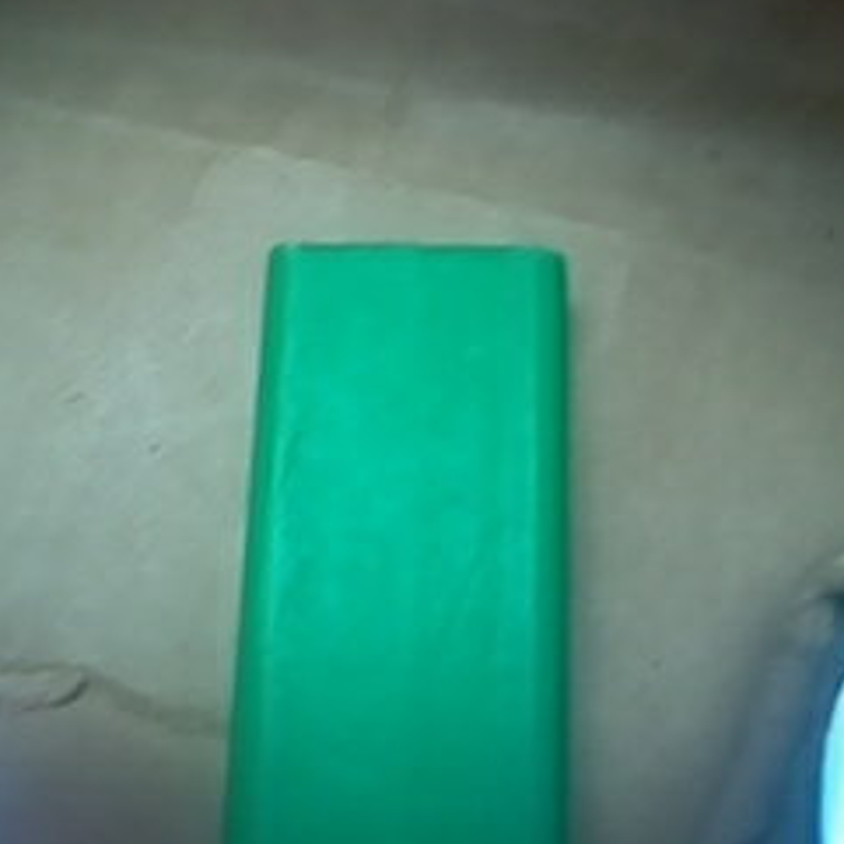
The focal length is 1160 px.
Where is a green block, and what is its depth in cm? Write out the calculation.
Location: (397, 737)
Endpoints: (247, 580), (566, 599)
Span in pixels = sqrt((566 - 247)**2 + (599 - 580)**2) = 320 px
Actual span ~ 2.9 cm
Distance from the camera = focal length * actual span / span in pixels = 1160 * 2.9 / 320 = 10.5 cm
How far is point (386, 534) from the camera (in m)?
0.11
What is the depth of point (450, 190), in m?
0.13
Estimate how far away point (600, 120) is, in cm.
13.1
